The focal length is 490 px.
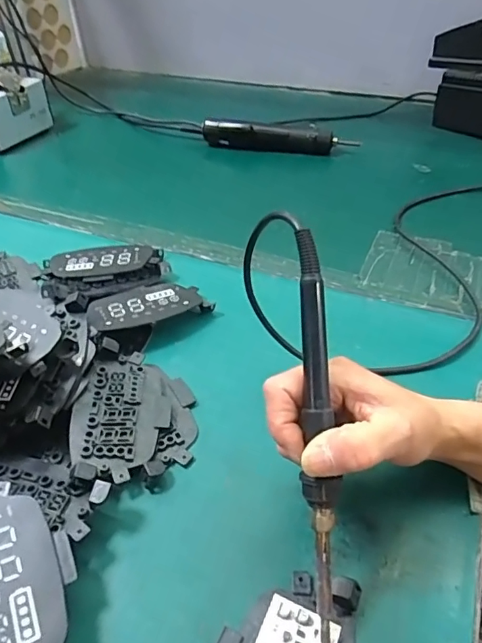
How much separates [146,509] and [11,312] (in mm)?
190

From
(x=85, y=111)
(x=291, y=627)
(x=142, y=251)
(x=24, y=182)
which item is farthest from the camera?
(x=85, y=111)

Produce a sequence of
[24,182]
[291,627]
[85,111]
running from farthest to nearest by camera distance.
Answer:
[85,111] > [24,182] > [291,627]

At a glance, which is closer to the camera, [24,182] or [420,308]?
[420,308]

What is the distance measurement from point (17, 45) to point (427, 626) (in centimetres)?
106.3

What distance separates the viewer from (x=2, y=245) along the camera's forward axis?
0.559 metres

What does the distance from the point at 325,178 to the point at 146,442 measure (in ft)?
1.747

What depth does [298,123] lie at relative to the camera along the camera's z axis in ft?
2.701

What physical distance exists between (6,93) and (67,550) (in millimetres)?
732

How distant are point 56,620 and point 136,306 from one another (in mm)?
253

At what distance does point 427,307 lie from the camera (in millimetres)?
467

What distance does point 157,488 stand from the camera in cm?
33.4

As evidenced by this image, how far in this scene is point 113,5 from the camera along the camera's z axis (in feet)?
3.643

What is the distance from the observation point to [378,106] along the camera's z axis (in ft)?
2.850

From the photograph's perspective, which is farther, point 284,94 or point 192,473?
point 284,94

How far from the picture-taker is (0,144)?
76.0 centimetres

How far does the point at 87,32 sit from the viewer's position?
110.2 centimetres

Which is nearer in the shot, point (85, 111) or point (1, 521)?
point (1, 521)

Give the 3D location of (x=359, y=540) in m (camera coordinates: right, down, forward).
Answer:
(0.073, 0.134, 0.306)

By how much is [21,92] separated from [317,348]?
749mm

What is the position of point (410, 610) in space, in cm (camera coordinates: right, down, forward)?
(9.4, 16.1, 27.9)

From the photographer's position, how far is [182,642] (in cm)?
26.9

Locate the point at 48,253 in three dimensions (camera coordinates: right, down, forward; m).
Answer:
(-0.217, -0.078, 0.551)
